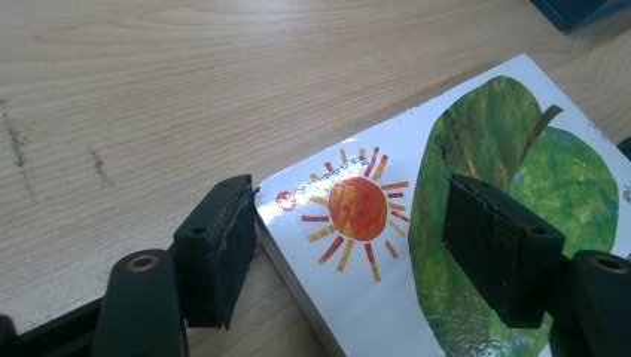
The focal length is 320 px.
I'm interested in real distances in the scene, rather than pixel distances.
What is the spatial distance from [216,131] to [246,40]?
5.3 centimetres

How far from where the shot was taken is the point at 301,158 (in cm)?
13.7

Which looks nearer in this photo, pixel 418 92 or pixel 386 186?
pixel 386 186

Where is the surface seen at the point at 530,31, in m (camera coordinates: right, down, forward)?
(0.152, -0.102, 0.224)

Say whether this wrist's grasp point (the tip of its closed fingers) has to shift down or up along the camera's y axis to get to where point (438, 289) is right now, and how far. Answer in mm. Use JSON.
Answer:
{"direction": "down", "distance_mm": 27}

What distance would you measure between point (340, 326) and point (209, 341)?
45mm

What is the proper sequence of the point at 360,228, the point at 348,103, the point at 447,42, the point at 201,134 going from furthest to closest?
the point at 447,42
the point at 348,103
the point at 201,134
the point at 360,228

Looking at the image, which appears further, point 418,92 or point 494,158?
point 418,92

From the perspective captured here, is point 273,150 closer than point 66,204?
No

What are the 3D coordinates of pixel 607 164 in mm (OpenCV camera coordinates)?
(150, -7, 163)

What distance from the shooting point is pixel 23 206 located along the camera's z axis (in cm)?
10.4

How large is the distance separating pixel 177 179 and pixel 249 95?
49mm

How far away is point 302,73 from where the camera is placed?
6.14 inches

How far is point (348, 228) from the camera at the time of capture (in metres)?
0.10

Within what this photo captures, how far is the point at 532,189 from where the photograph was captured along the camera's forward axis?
0.14m

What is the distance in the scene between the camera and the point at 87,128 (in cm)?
11.9

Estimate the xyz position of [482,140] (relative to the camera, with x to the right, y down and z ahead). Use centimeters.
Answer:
(7.8, -1.7, 14.8)

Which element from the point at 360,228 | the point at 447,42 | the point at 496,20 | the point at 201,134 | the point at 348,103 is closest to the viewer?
the point at 360,228

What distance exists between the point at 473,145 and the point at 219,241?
0.12 meters

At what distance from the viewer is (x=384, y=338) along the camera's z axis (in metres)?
0.09

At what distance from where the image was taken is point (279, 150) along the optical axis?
0.14 meters

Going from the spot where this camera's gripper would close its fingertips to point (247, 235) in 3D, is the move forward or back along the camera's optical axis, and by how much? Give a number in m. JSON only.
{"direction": "back", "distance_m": 0.023}

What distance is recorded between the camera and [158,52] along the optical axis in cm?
14.0

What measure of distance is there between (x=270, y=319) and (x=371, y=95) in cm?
11.2

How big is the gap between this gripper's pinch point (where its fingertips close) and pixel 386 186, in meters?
0.01

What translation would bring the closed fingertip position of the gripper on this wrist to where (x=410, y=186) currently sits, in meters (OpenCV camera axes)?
(0.024, -0.003, 0.004)
